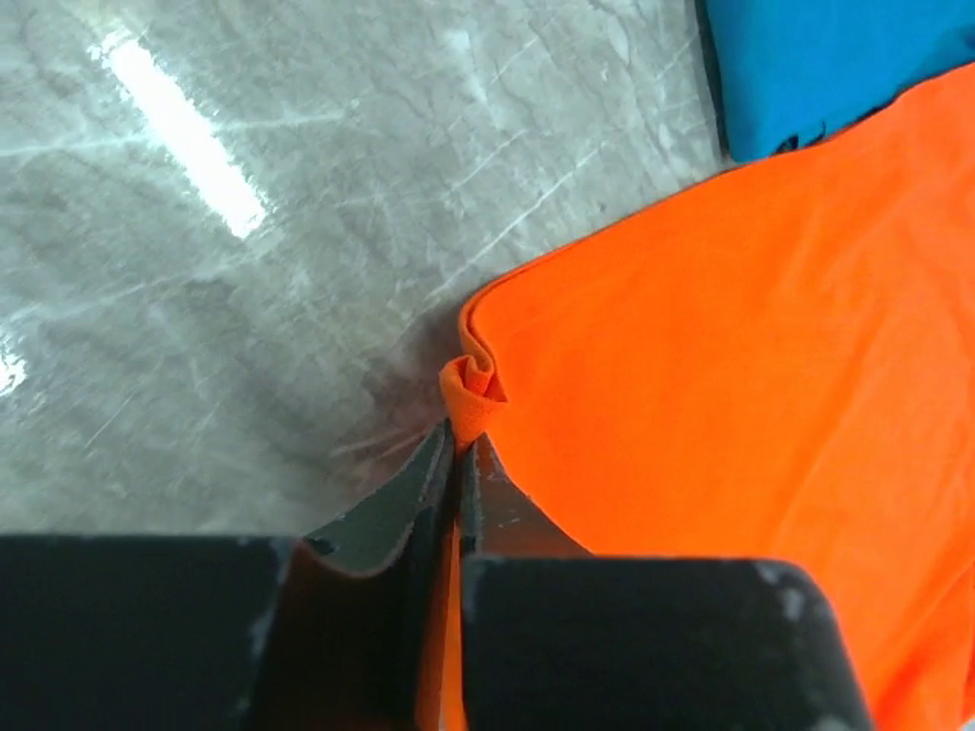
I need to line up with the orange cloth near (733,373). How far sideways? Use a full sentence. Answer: In the left-right direction, the orange cloth near (733,373) is displaced from the claw by 11.0 cm right.
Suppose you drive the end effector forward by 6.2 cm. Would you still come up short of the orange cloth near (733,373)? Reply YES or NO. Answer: YES
